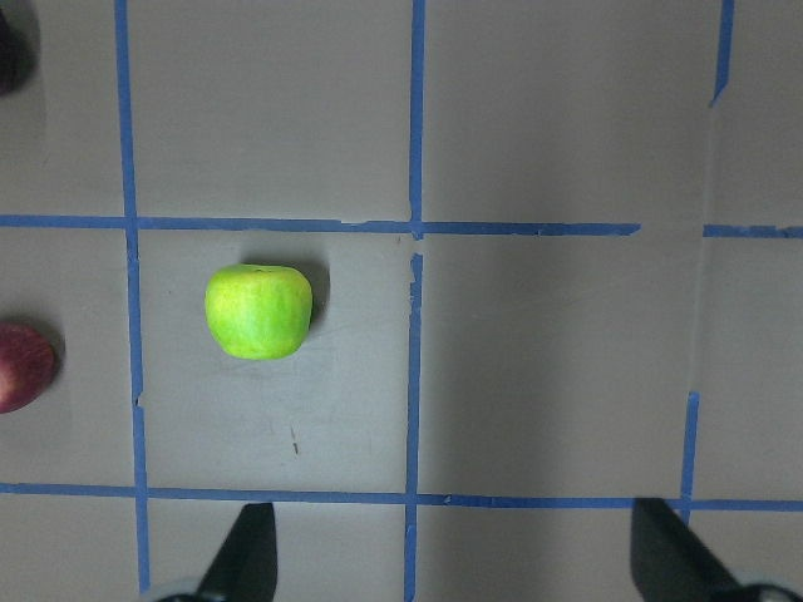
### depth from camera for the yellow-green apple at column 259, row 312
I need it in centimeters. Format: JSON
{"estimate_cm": 42.1}

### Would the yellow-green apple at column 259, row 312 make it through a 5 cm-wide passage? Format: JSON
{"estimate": false}

